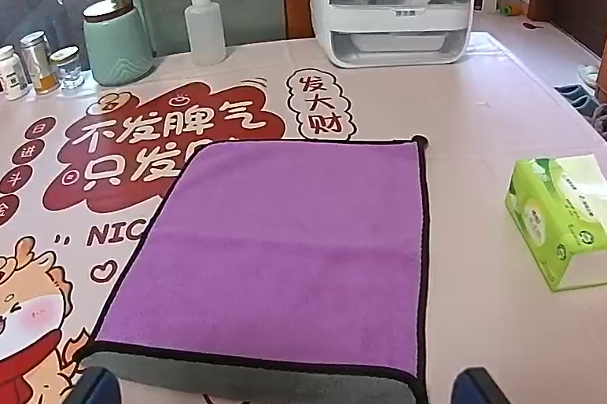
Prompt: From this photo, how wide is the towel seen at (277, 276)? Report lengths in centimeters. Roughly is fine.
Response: around 30 cm

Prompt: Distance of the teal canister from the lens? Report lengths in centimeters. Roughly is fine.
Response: around 71 cm

